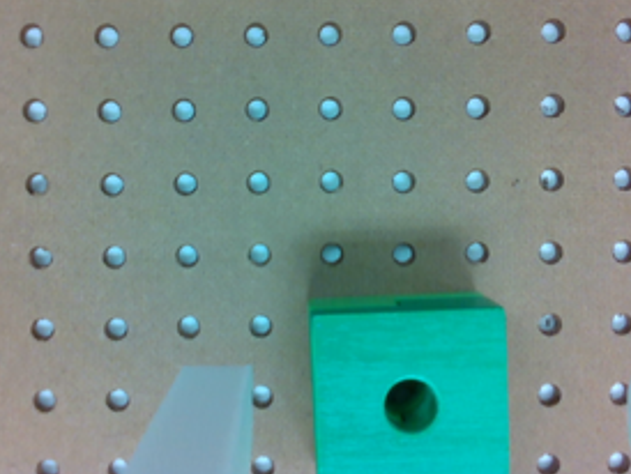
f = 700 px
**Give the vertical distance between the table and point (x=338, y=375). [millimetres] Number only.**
30

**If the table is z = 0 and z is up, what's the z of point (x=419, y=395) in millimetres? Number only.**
15

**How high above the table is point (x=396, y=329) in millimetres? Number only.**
30

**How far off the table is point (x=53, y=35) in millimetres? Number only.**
0

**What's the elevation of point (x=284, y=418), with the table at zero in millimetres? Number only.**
0

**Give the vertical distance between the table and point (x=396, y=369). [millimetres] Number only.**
30

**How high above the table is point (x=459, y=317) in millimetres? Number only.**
30

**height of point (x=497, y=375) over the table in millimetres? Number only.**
30

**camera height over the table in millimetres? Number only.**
238

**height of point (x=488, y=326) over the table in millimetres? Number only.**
30

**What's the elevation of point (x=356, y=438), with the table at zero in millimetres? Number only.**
30

